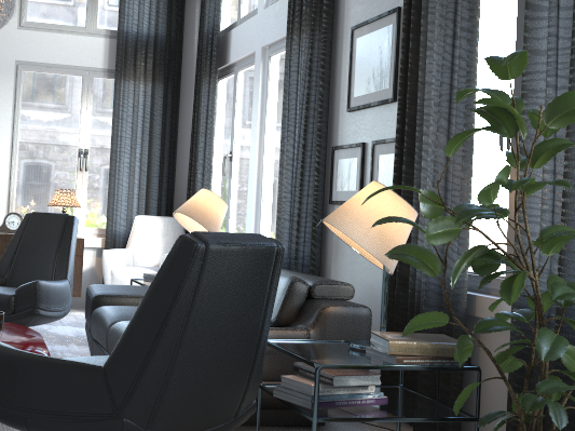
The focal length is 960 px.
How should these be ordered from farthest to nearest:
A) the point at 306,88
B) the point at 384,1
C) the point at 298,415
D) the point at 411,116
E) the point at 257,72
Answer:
the point at 257,72 → the point at 306,88 → the point at 384,1 → the point at 411,116 → the point at 298,415

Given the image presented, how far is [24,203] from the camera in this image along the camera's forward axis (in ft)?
26.5

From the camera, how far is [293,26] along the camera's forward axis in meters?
5.89

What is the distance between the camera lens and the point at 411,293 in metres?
4.24

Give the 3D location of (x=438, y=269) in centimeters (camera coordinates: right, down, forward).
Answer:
(43, 15, 275)

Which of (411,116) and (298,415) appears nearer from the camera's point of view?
(298,415)

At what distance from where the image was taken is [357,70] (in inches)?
202

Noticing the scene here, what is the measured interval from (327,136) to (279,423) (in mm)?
1984

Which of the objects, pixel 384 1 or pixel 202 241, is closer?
pixel 202 241

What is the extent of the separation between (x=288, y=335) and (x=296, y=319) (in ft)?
0.78

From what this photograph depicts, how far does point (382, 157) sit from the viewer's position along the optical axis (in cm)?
479

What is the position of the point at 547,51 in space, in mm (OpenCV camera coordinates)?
(889, -564, 3338)

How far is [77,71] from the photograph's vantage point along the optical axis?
817 centimetres

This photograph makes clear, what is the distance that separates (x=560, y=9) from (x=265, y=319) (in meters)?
1.48

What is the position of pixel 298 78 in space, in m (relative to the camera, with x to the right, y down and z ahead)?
(0.06, -0.83, 5.80)

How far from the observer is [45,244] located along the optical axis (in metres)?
5.90

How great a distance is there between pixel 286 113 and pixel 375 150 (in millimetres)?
1157

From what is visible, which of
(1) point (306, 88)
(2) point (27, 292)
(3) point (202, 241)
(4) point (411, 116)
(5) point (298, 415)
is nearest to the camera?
(3) point (202, 241)

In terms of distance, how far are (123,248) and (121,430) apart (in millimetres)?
5435

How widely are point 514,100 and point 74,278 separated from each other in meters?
5.64

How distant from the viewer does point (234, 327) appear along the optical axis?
274 cm

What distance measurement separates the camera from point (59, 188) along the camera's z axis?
26.8 ft

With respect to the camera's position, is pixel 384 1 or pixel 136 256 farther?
pixel 136 256
